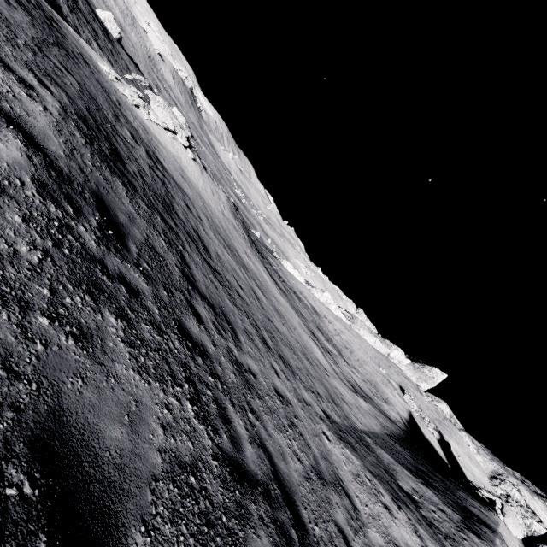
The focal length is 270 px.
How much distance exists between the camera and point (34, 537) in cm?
159

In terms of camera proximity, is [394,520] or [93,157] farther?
[394,520]

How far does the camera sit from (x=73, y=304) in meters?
2.87

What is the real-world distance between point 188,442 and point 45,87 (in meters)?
7.40

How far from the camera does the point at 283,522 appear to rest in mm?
4230

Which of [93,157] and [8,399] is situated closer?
[8,399]

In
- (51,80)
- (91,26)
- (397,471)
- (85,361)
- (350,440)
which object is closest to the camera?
(85,361)

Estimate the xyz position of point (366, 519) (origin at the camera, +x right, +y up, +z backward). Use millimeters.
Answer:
(2616, -6931, -7715)

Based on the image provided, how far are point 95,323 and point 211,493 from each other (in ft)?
7.69

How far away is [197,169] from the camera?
19266 mm

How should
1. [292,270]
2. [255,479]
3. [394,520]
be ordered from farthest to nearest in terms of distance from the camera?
[292,270] > [394,520] > [255,479]

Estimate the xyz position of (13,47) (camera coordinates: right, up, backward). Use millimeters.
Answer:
(-5509, 4785, -5789)

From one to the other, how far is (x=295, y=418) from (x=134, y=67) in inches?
3514

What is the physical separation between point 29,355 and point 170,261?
13.8 feet

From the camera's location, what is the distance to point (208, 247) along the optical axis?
10836 mm

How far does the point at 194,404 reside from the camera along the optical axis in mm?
3857

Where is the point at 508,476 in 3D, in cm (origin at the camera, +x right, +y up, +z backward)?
(2941, -2544, -3428)

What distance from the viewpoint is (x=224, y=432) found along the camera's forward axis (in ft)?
13.7

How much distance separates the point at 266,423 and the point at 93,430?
437 cm

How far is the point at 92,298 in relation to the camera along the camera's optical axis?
126 inches

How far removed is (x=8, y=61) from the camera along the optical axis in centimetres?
504

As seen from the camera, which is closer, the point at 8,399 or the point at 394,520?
the point at 8,399

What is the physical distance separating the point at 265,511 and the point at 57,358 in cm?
359
